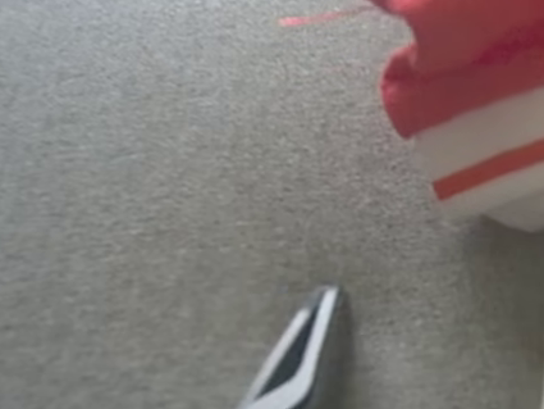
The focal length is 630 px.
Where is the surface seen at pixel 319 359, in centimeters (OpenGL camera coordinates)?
(0.6, -2.1, -8.7)

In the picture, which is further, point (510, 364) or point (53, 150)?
point (53, 150)

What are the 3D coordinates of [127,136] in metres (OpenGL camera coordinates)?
(-0.028, 0.013, -0.140)

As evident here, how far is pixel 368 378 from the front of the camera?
9.4 centimetres

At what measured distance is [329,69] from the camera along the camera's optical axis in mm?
141

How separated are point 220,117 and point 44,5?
2.77 inches

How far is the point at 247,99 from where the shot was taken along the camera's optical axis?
0.140 metres

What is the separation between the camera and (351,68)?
0.140 m

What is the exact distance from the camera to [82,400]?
104mm

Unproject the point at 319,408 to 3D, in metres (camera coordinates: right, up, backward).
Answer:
(0.006, -0.026, -0.081)

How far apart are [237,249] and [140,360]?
0.078 ft

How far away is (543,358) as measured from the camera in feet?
0.292

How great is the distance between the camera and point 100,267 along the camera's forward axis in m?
0.119

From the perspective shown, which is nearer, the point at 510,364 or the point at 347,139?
the point at 510,364

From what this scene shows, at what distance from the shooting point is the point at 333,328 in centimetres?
9.4

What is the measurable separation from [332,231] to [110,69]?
0.071 m

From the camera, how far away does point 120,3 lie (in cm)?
17.4

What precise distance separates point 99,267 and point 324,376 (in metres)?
0.051

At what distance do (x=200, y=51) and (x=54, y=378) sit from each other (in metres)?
0.079

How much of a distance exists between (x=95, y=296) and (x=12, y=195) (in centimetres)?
3.3
